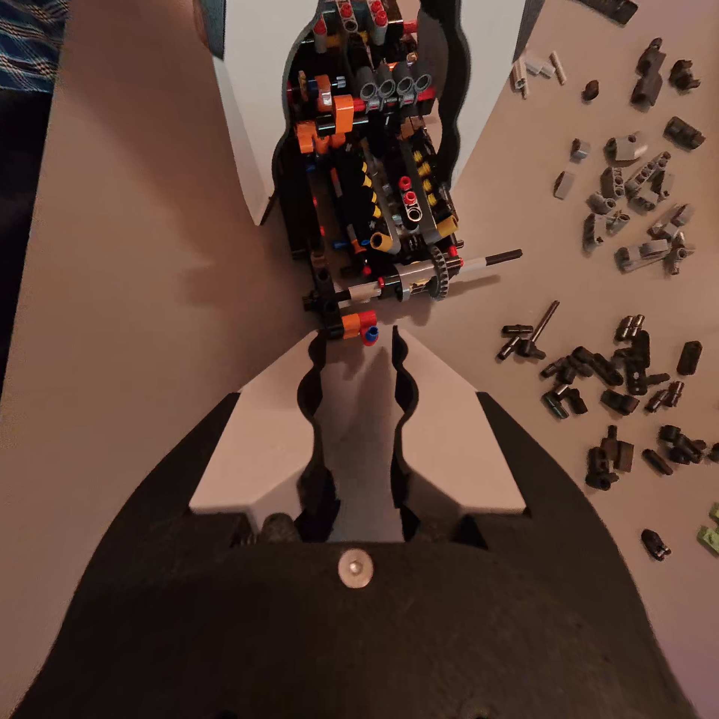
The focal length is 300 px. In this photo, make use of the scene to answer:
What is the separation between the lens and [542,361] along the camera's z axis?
17.6 centimetres

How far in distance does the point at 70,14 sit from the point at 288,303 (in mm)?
207

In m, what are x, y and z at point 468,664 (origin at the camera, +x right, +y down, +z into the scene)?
(0.014, 0.041, 0.040)

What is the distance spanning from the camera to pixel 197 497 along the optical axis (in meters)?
0.064

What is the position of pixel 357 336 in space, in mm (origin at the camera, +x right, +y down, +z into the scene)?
(-1, -13, 165)

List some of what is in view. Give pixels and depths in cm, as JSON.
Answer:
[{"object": "blue pin", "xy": [373, 334], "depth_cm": 15.0}]

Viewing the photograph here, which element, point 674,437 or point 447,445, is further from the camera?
point 674,437

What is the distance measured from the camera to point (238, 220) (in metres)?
0.166

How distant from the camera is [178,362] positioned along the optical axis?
0.152m

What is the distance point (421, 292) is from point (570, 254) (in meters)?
0.106

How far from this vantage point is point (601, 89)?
8.33 inches

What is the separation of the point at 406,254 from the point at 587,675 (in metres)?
0.147

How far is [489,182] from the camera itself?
190 mm

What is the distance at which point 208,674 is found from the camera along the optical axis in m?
0.039

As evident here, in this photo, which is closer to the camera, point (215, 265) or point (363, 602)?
point (363, 602)

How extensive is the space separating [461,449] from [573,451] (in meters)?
0.138

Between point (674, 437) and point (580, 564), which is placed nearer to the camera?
point (580, 564)

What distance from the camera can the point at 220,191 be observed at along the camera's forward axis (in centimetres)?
16.7
